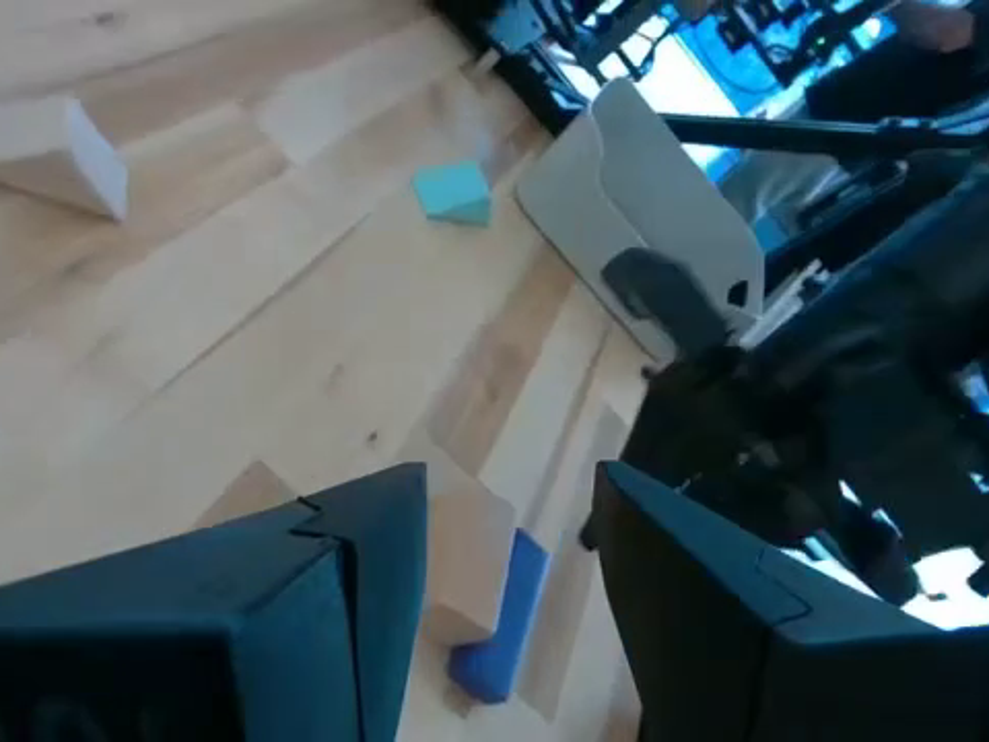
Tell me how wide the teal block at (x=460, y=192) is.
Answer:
Approx. 4.6 centimeters
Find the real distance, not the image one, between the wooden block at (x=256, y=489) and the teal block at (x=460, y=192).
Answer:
Approx. 23.9 centimeters
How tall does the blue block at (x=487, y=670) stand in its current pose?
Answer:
Approx. 1.6 centimeters
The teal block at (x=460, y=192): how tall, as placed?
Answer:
Approx. 2.3 centimeters
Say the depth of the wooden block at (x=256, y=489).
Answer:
Approx. 25.4 centimeters
